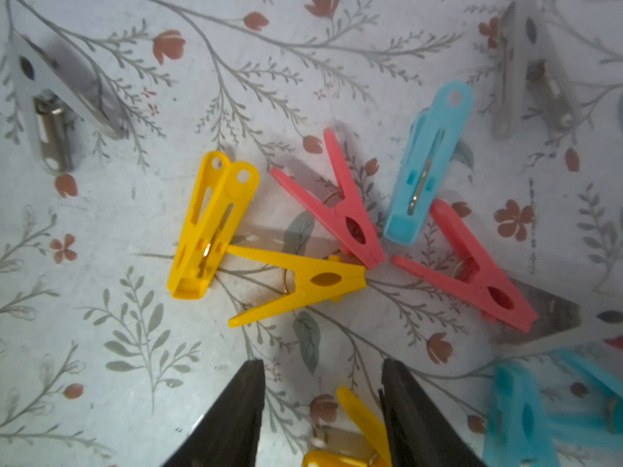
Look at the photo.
Of the surface at x=45, y=389 and the surface at x=422, y=417, the more distant from the viewpoint is the surface at x=45, y=389.
The z-distance from the camera to the surface at x=450, y=55 is 12 cm.
The depth at the surface at x=252, y=236 is 12 cm.
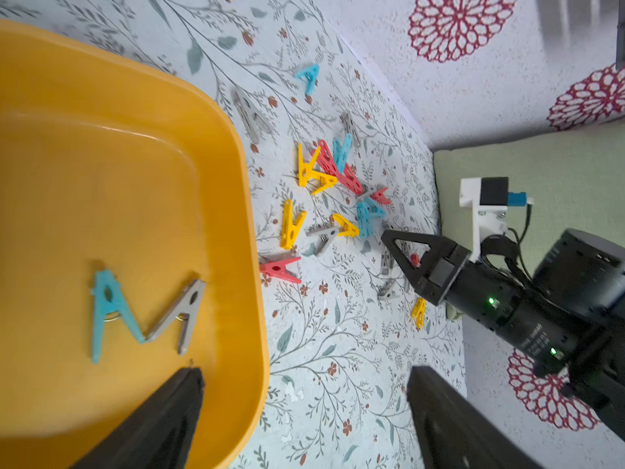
Of the surface at x=128, y=182 and the surface at x=361, y=360, the more distant from the viewpoint is the surface at x=361, y=360.
The z-distance from the camera to the surface at x=225, y=448 is 17 cm.
The depth at the surface at x=154, y=255 is 21 cm.
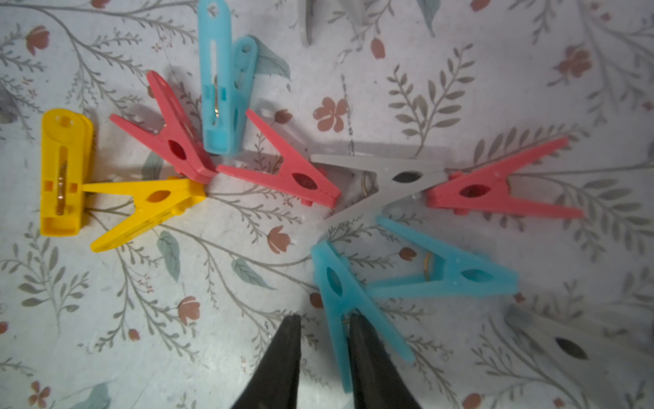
Of the surface at x=285, y=373 and the surface at x=223, y=214, the more distant from the viewpoint is the surface at x=223, y=214.
The z-distance from the camera to the surface at x=172, y=351 is 11 cm.
The depth at the surface at x=59, y=348 is 11 cm.
